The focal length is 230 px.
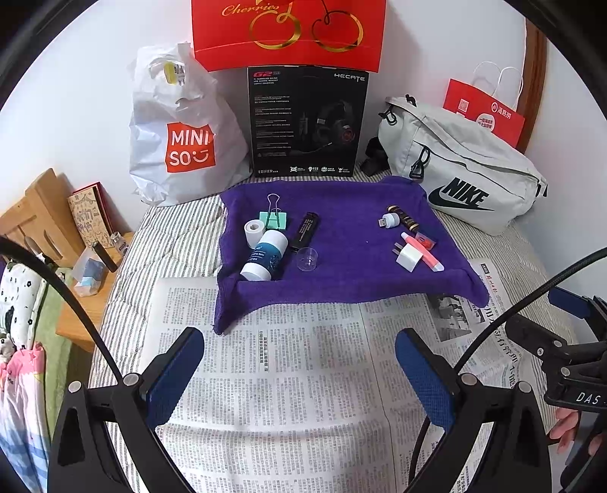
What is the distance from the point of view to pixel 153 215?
15.27 inches

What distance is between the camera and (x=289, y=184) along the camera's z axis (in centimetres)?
37.9

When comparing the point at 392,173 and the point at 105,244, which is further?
the point at 105,244

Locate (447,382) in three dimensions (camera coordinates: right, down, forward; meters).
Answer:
(0.052, 0.042, 0.062)

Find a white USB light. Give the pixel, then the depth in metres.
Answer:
(389, 220), 0.348 metres

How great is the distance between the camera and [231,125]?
32.4 centimetres

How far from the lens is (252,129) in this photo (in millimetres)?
369

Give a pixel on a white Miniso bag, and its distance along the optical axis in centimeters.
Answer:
(182, 132), 28.9 centimeters

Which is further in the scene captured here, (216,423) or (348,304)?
(348,304)

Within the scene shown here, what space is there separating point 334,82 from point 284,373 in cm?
43.8

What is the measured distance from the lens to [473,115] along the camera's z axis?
0.33 meters

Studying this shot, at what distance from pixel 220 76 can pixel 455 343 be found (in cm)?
58.1

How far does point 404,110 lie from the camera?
328 millimetres

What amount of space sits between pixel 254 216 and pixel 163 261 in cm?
16.2

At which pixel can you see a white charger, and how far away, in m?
(409,257), 0.292 m

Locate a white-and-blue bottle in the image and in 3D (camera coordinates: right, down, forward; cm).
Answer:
[265, 255], at (-4.0, -0.9, 27.2)

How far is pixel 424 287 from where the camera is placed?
0.28m

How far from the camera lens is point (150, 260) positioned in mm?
316

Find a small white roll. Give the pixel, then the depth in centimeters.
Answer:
(254, 231), 30.5 centimeters

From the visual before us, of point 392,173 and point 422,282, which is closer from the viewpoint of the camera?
point 422,282

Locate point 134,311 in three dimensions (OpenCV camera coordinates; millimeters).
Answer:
(-229, 67, 259)

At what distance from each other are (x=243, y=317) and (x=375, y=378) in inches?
6.44

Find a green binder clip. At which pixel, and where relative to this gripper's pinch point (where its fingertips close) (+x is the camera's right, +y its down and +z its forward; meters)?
(273, 217), offset (-0.039, -0.104, 0.215)
